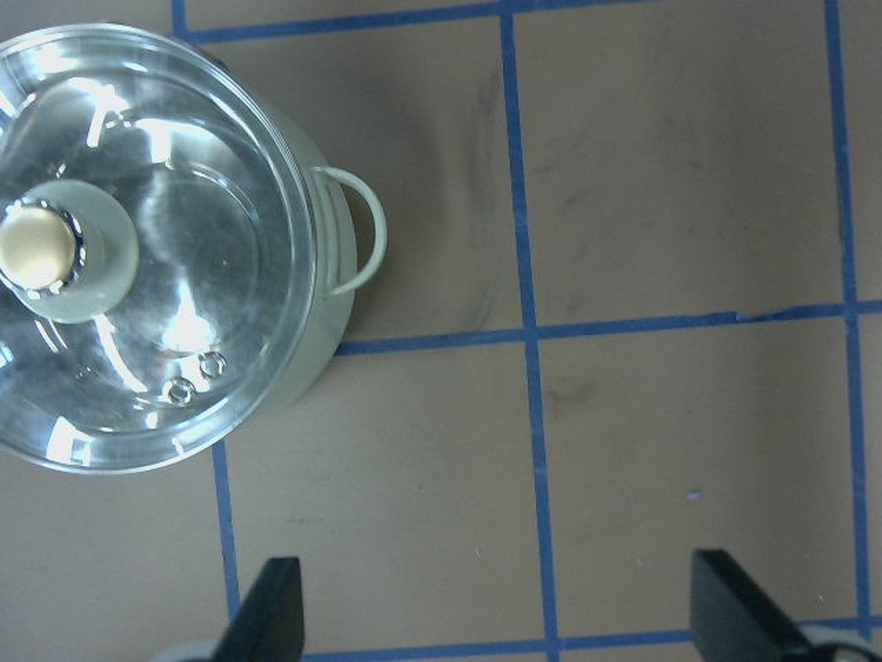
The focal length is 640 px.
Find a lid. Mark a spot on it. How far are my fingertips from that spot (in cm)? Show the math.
Where the fingertips would meet: pixel (492, 566), depth ≈ 16.0 cm
Lid: pixel (157, 231), depth ≈ 37.1 cm
Forward = object depth − fingertip depth = 37.1 − 16.0 = 21.1 cm
Right of the fingertips ≈ -18.1 cm
Down from the fingertips ≈ -11.6 cm
Total distance = √(forward² + right² + down²) = √(21.1² + (-18.1)² + (-11.6)²) = 30.1 cm
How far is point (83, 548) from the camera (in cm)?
49.5
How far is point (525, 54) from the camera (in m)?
0.46
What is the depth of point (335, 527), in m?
0.49
